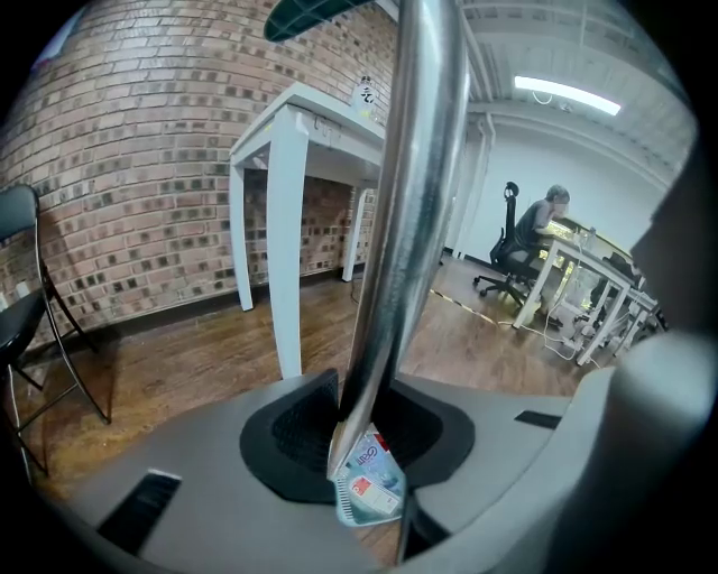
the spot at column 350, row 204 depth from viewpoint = 45 inches.
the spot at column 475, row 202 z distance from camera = 117 inches.
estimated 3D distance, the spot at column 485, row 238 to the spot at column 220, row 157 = 168 inches.
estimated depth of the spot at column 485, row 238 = 122 inches.
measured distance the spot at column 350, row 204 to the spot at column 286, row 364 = 43 inches.
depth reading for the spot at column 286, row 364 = 18 inches.
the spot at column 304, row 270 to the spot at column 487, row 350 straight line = 50 inches.
